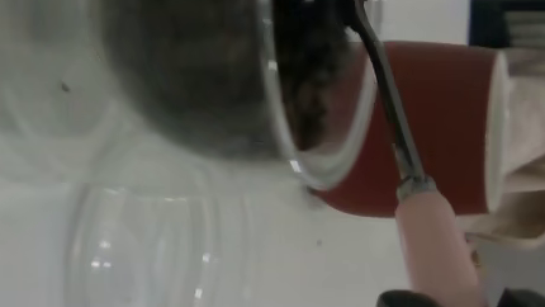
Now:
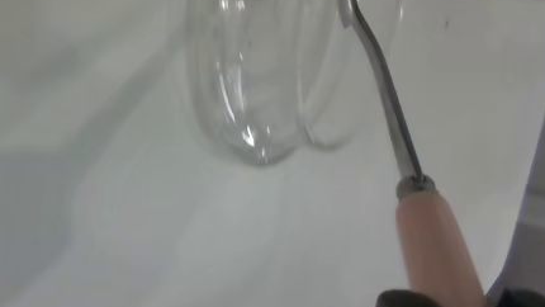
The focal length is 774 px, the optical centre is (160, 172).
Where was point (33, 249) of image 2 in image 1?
out of view
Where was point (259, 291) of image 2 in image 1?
out of view
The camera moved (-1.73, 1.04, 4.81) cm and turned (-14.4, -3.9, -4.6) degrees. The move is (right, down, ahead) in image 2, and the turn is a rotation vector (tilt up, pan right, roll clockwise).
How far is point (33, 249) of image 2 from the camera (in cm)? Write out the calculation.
Match in image 1: out of view, so can't triangulate
Depth: about 15.7 cm
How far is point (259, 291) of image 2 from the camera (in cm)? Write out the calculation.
Match in image 1: out of view, so can't triangulate
Depth: about 26.5 cm
